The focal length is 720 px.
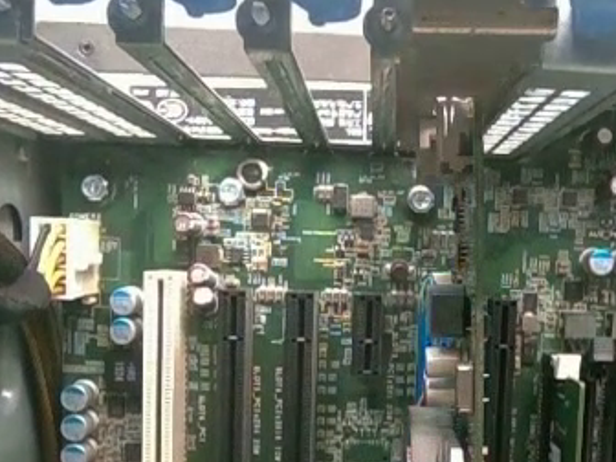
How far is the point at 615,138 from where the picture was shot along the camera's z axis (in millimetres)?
215

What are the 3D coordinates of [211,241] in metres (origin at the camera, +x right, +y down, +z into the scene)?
(-0.029, 0.004, 0.230)

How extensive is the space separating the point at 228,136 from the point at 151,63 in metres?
0.084

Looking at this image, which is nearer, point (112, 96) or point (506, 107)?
point (506, 107)

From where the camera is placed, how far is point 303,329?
22.2cm

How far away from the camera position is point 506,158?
222 mm

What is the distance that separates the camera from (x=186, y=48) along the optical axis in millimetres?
130

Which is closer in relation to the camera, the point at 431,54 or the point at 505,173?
the point at 431,54

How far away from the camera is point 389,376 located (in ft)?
0.733

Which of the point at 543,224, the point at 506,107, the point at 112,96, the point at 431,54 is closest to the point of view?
the point at 431,54

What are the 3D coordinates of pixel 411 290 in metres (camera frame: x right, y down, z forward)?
(0.033, 0.019, 0.224)

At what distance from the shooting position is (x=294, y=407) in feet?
0.733

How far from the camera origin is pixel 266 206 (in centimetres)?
22.9

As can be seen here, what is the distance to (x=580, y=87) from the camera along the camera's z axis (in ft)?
0.416

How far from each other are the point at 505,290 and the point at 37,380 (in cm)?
14.5

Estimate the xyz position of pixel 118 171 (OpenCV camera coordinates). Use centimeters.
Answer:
(-5.7, -1.8, 23.3)

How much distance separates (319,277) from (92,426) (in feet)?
0.274

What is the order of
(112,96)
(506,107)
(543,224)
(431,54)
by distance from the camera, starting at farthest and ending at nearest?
1. (543,224)
2. (112,96)
3. (506,107)
4. (431,54)

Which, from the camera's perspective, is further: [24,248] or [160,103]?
[24,248]

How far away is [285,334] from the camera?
0.224 metres

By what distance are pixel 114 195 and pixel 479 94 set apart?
13.1cm

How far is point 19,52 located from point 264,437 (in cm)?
13.8

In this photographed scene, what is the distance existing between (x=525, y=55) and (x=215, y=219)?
13.1 centimetres
